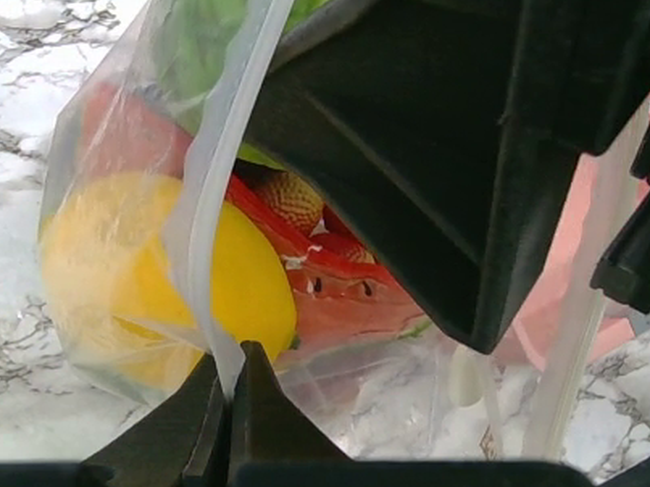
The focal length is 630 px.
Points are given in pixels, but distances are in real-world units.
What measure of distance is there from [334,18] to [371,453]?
29.5 centimetres

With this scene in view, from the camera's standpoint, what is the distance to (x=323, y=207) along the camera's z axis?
23.6 cm

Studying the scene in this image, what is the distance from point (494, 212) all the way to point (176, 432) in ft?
0.18

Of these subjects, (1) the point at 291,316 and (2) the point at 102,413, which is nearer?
(1) the point at 291,316

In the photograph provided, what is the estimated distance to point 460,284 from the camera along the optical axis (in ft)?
0.38

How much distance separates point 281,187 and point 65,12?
0.20m

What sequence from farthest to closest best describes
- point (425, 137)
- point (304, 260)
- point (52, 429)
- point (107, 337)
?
point (52, 429)
point (304, 260)
point (107, 337)
point (425, 137)

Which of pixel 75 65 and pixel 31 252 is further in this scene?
pixel 75 65

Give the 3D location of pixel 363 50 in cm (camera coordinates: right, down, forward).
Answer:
(0.6, -3.1, 10.6)

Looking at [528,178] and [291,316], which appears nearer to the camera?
[528,178]

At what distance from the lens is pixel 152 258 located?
17.6 centimetres

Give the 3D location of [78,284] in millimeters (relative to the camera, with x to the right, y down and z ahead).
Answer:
(-75, 12, 185)

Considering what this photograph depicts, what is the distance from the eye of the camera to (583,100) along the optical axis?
2.90 inches

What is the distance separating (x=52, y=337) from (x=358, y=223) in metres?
0.23

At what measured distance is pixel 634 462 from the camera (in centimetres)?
41.9

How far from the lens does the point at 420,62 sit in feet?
0.32

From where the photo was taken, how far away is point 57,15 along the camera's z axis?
335 mm

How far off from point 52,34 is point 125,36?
0.126ft

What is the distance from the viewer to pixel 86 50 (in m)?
0.34

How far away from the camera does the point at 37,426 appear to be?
0.949 feet

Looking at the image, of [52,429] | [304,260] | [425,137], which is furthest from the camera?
[52,429]

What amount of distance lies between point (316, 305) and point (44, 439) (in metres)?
0.16

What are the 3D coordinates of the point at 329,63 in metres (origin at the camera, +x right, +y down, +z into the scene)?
(0.001, -0.032, 0.114)
